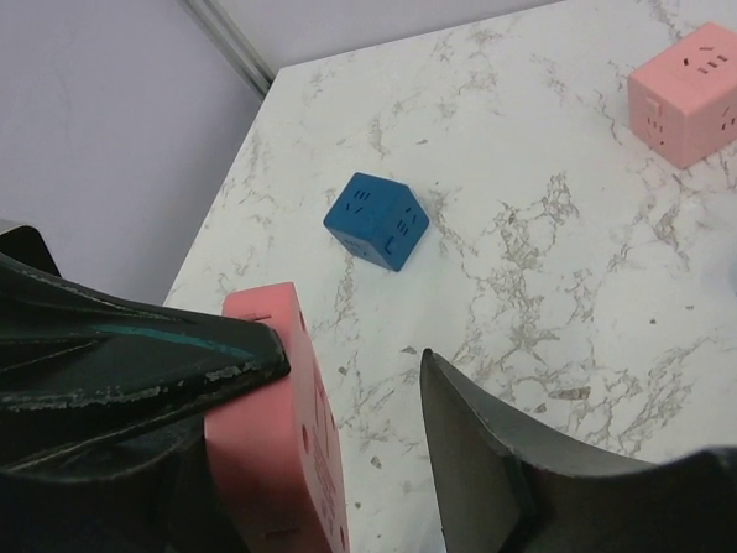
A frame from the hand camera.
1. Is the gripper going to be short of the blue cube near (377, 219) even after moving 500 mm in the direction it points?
no
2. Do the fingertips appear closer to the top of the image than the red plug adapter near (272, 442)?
yes
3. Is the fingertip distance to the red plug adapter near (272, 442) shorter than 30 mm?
no
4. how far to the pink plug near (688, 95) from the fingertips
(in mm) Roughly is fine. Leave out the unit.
313
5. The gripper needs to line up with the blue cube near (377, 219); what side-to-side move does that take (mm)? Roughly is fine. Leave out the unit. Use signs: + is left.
-27
